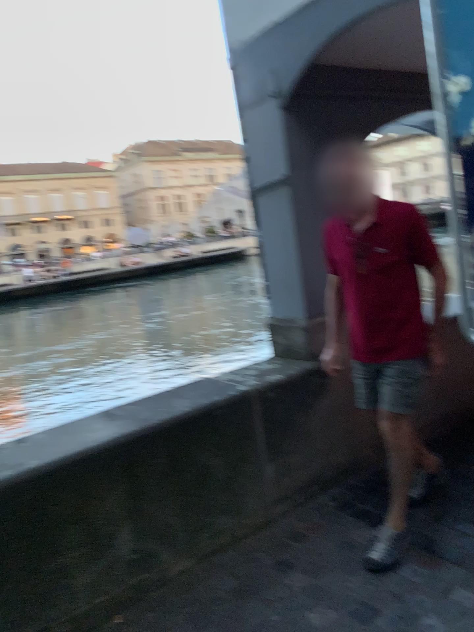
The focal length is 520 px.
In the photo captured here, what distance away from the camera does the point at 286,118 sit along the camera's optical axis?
2.63m

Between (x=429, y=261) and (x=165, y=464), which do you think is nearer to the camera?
(x=429, y=261)

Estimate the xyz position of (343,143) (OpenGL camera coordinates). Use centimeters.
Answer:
(60, 92, -289)

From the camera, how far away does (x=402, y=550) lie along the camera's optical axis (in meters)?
2.16

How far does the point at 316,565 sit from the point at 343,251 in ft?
4.29

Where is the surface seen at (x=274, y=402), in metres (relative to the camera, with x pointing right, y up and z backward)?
(0.19, -0.46, -2.56)

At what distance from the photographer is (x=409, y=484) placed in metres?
2.68

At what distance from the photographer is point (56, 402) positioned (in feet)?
8.35

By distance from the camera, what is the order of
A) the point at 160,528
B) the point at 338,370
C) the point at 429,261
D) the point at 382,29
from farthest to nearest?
the point at 338,370
the point at 382,29
the point at 160,528
the point at 429,261

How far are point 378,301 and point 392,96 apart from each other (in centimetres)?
158

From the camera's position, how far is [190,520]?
2293mm

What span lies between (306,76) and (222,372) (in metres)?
1.61

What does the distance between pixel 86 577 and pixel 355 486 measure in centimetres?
141

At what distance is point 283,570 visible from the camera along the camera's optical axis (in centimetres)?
217

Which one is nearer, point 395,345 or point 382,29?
point 395,345

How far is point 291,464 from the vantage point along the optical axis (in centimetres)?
264

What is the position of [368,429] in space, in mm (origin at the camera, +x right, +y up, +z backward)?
(747, -682, -2951)

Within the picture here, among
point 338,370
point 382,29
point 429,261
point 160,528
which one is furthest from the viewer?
point 338,370

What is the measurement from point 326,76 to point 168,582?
2.58m

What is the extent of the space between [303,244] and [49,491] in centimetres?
170

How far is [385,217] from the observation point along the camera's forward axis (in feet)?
6.78

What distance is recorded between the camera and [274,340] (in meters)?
2.95

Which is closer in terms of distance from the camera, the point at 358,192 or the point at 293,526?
the point at 358,192
